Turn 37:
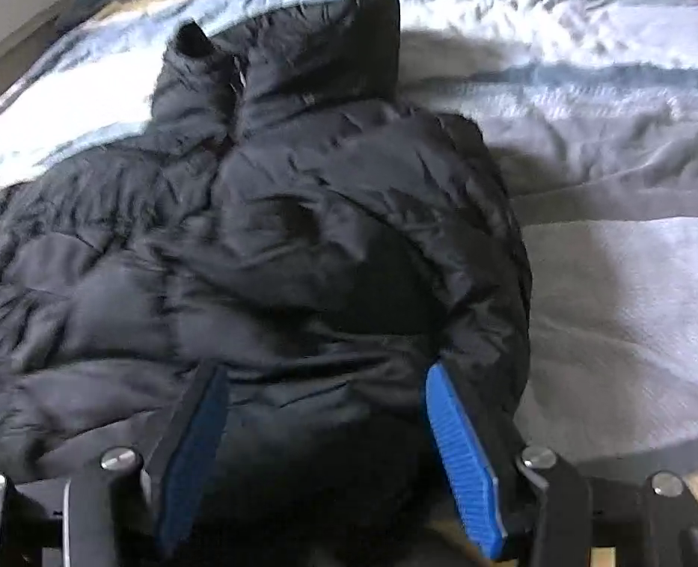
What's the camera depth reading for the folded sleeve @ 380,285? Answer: Roughly 0.199 m.
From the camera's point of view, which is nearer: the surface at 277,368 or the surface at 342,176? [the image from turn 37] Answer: The surface at 277,368.
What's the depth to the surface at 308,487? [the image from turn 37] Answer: Roughly 0.169 m.
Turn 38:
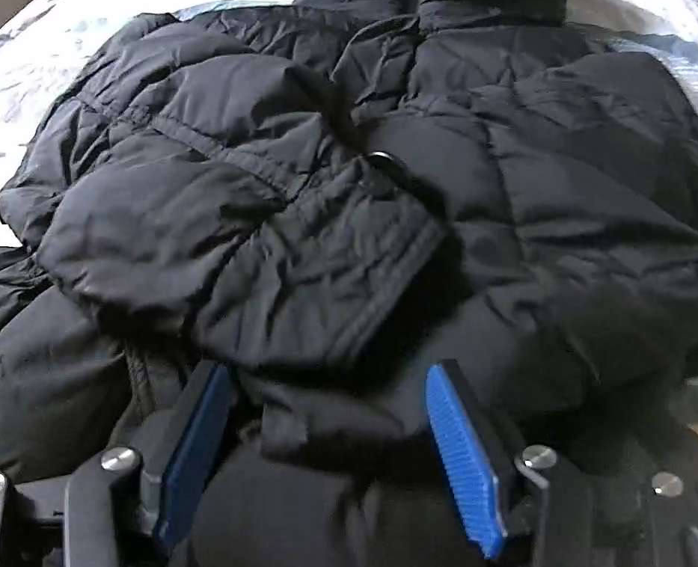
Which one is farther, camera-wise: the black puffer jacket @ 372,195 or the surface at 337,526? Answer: The black puffer jacket @ 372,195.
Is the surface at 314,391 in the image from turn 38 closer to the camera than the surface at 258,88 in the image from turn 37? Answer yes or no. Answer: Yes.
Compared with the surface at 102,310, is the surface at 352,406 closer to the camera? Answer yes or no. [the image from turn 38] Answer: Yes.
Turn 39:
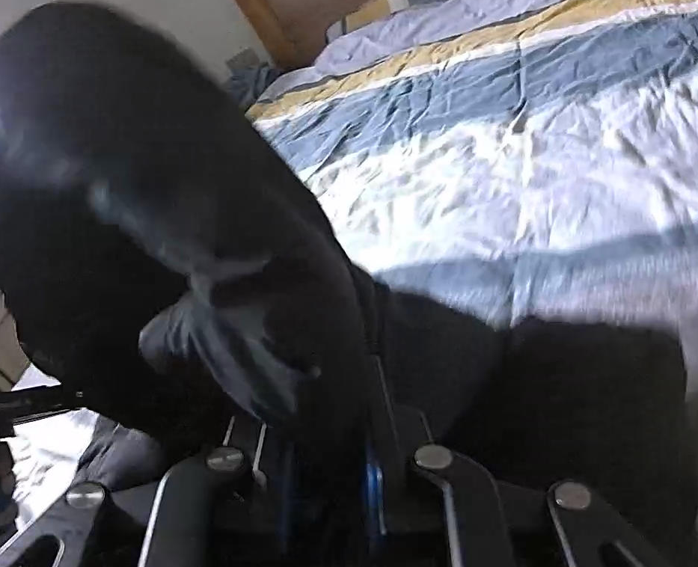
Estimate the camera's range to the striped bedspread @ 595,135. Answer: Roughly 0.486 m.
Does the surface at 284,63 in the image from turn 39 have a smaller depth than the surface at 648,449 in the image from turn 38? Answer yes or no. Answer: No.
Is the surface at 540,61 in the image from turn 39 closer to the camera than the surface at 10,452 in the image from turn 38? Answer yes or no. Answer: No.
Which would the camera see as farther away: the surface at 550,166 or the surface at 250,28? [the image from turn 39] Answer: The surface at 250,28.
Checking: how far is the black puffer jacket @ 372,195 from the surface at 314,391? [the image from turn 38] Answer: Roughly 0.074 m.
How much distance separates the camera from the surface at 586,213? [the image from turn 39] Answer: Roughly 0.407 m.
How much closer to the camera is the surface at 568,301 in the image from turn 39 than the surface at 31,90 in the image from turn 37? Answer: 0.481 m.
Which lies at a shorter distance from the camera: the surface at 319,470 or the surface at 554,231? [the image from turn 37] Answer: The surface at 319,470.
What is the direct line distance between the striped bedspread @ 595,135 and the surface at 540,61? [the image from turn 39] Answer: Roughly 0.336 m.
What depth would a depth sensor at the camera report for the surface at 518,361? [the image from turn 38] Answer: Roughly 0.145 m.
